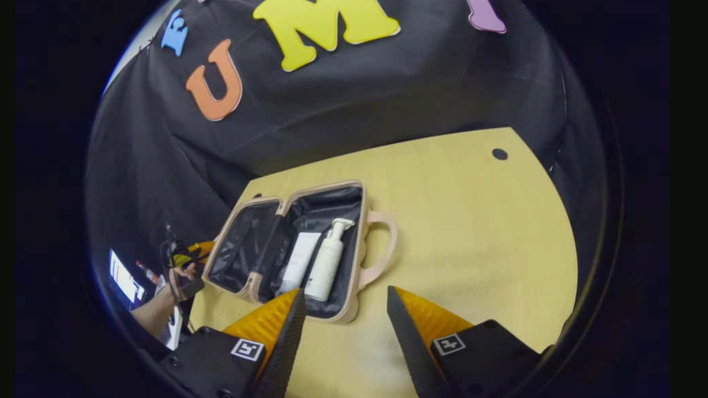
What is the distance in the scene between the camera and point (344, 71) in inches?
22.42

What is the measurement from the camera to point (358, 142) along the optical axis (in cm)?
77.7

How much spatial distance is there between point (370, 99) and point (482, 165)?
0.40 meters

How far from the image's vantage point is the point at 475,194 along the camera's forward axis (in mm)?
487

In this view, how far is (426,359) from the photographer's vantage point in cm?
6.3

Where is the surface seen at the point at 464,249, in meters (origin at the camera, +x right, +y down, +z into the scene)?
(0.226, 0.110, 0.405)

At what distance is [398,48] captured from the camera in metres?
0.49

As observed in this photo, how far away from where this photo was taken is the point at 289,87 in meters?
0.61

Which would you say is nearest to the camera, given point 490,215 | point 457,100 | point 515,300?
point 515,300

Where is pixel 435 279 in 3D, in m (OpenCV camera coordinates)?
(0.158, 0.169, 0.381)

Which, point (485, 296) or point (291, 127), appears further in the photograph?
point (291, 127)

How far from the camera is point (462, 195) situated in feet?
1.64

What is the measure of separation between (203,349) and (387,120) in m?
0.77

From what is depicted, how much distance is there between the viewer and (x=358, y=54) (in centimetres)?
52.2

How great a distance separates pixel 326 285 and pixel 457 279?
0.811 ft

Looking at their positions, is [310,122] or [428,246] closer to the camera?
[428,246]

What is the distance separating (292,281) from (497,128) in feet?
2.65

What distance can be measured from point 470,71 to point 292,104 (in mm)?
580

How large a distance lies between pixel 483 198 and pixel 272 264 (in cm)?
52.0

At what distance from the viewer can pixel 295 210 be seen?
56.6 centimetres

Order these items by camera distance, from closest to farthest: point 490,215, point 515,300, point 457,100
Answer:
point 515,300
point 490,215
point 457,100

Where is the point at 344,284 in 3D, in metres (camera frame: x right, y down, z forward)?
(-0.016, 0.179, 0.389)

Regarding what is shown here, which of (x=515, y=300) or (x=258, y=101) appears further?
(x=258, y=101)
